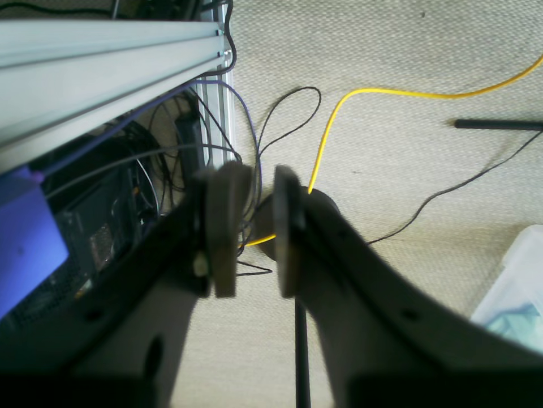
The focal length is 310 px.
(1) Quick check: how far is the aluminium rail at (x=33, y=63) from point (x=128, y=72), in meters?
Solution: 0.087 m
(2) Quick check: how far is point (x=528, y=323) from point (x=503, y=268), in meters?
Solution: 0.148 m
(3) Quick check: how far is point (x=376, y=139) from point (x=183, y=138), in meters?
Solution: 0.389 m
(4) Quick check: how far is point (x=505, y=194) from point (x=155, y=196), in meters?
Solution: 0.747 m
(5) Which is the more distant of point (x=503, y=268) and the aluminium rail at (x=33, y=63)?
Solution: Point (x=503, y=268)
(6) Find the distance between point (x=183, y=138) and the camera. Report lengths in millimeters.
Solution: 625 mm
